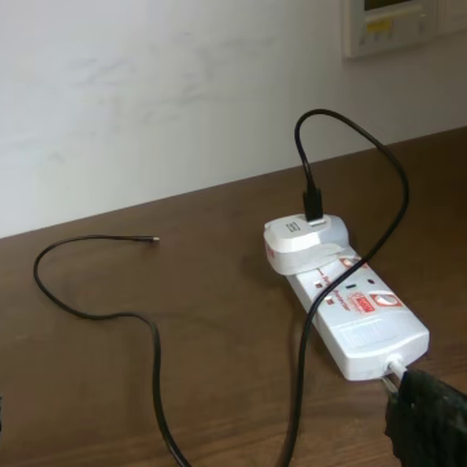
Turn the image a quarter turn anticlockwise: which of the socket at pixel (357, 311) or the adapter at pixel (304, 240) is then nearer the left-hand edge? The adapter.
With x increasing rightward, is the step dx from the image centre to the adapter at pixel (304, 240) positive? Yes.
